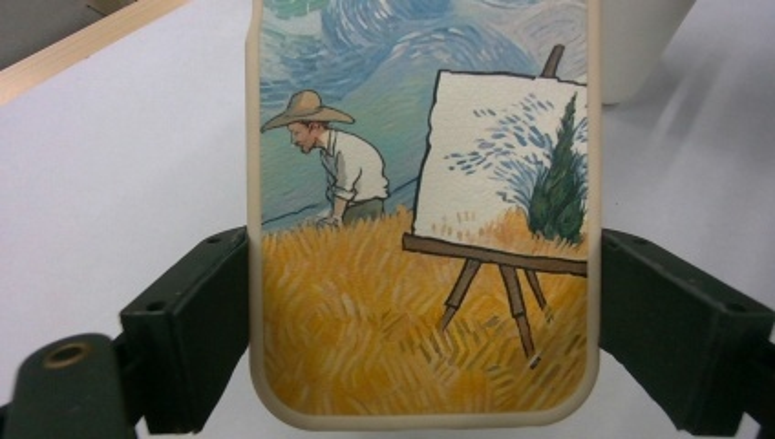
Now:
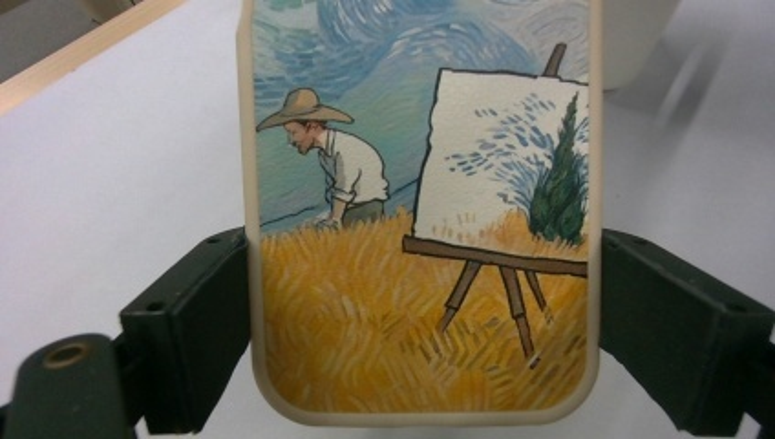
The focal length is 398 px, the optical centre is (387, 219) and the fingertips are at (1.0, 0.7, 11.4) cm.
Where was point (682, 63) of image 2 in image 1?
[680, 80]
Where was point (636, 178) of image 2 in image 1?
[635, 188]
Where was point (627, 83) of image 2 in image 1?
[628, 98]
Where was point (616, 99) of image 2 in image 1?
[616, 113]
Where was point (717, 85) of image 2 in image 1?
[713, 101]
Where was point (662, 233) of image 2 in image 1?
[661, 239]
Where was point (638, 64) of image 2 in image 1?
[640, 81]
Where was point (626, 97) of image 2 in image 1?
[625, 112]
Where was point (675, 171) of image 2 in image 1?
[671, 182]
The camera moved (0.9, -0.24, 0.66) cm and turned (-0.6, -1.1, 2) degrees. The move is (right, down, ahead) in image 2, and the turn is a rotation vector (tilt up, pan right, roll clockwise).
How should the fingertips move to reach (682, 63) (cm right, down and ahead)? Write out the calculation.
Same point in image 1: (680, 80)
Lens distortion: small
Corrected for the turn = (680, 80) rotated by (0.6, 1.1, -2) degrees = (688, 63)
Disparity in x = 688 − 682 = 6 px, too small to triangulate
Depth ≈ 25.7 cm
Right of the camera ≈ 19.3 cm
Down from the camera ≈ -10.2 cm
From the fingertips = (right, down, depth) − fingertips = (19.3, -10.2, 25.7) − (1.0, 0.7, 11.4) = (18.3, -10.9, 14.3) cm
Between the fingers? no
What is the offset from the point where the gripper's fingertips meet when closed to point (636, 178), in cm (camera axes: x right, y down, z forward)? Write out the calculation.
Same point in image 1: (635, 188)
Lens distortion: small
Corrected for the turn = (635, 188) rotated by (0.6, 1.1, -2) degrees = (645, 175)
Disparity in x = 645 − 636 = 9 px, too small to triangulate
Depth ≈ 21.3 cm
Right of the camera ≈ 13.5 cm
Down from the camera ≈ -2.2 cm
From the fingertips = (right, down, depth) − fingertips = (13.5, -2.2, 21.3) − (1.0, 0.7, 11.4) = (12.5, -2.9, 9.9) cm
Between the fingers? no
